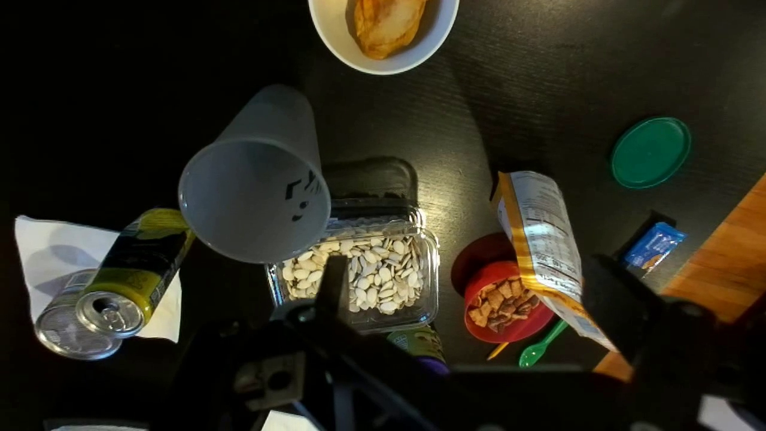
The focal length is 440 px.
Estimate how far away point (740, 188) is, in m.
0.539
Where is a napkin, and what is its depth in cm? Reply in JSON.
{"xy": [62, 247], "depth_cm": 50.3}
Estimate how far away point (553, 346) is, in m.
0.675
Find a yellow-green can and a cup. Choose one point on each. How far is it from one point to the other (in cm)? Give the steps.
Yellow-green can: pixel (118, 303), depth ≈ 37.5 cm
Cup: pixel (254, 193), depth ≈ 36.4 cm
Offset in the image plane ≈ 15.1 cm
Depth offset = 37.5 − 36.4 = 1.1 cm
Total distance = √(offset in the image plane² + depth offset²) = √(15.1² + 1.1²) = 15.1 cm
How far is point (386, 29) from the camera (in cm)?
36.2
